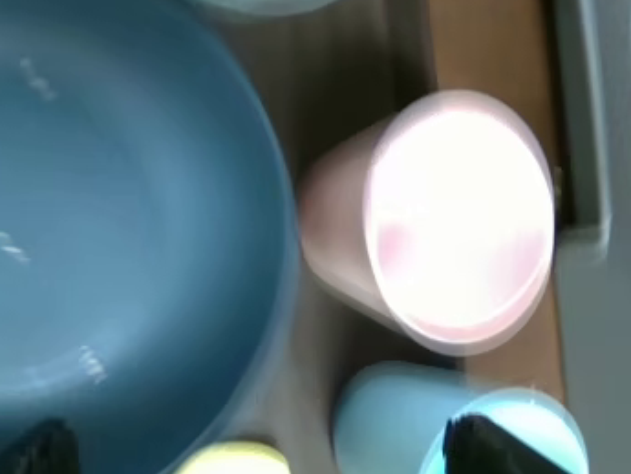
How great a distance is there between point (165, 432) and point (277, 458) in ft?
0.217

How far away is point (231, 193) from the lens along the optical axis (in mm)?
223

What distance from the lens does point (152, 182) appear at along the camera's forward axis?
0.241m

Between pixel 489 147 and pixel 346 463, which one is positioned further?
pixel 346 463

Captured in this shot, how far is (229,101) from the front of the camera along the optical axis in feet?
0.684

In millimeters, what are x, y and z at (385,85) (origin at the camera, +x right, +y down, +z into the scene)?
(32, -71, 283)

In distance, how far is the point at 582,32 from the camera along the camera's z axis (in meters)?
0.301

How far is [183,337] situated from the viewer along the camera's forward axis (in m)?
0.229

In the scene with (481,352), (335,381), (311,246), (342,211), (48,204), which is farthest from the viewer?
(481,352)

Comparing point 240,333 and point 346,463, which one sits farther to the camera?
point 346,463

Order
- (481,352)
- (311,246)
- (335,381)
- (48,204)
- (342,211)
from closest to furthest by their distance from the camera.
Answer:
(342,211), (48,204), (311,246), (335,381), (481,352)

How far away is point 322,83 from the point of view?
271mm

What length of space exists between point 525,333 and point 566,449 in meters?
0.105

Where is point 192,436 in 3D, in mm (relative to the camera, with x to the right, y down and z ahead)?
(-43, 69, 202)

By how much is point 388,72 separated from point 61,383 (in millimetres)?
200

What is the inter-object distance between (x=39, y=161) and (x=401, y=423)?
169 millimetres

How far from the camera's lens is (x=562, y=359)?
1.096ft

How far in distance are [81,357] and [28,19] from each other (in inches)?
5.16

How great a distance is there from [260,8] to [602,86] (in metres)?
0.165

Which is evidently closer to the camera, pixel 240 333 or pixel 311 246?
pixel 240 333

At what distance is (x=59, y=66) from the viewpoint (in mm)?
223

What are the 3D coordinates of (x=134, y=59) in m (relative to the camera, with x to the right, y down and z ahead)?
(-0.068, -0.066, 0.216)

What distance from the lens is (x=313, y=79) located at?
26.9cm
